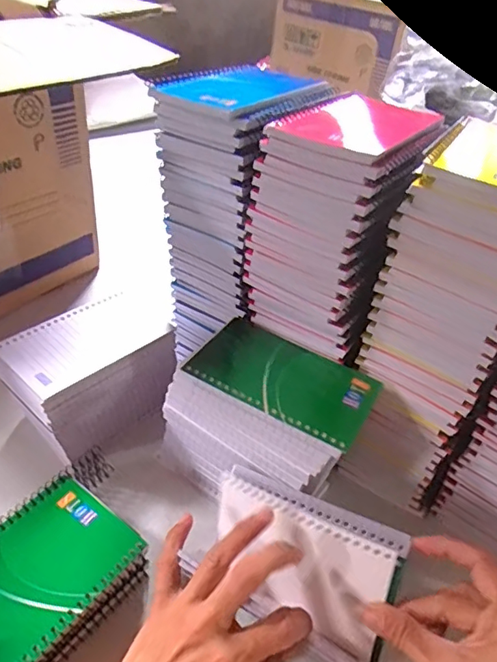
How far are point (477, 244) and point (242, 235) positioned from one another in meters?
0.173

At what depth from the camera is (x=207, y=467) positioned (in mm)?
428

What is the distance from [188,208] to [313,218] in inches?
4.74

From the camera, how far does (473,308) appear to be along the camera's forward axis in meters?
0.322

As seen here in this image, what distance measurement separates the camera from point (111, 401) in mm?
436

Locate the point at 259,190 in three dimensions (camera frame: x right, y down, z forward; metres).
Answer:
(0.008, -0.100, 0.365)

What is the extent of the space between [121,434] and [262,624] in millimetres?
239

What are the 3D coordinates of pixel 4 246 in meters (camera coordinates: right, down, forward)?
(-0.261, -0.090, 0.548)

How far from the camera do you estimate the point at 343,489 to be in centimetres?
46.2

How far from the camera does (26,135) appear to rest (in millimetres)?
514

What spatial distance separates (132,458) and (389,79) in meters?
0.727

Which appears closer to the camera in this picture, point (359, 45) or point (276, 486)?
point (276, 486)

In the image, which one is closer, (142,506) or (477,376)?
(477,376)

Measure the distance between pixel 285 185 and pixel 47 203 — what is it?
330 millimetres

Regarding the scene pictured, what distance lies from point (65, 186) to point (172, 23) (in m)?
1.006

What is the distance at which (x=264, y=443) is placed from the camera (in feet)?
1.210

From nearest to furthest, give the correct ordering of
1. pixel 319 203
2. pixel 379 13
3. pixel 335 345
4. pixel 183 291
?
pixel 319 203 → pixel 335 345 → pixel 183 291 → pixel 379 13

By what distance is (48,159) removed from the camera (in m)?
0.546

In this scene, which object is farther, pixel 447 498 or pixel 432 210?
pixel 447 498

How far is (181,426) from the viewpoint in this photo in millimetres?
425

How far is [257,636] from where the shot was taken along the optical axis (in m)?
0.286

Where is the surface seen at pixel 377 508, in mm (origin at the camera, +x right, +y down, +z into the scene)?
(113, 155, 448)

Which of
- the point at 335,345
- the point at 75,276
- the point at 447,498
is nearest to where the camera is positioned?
the point at 335,345
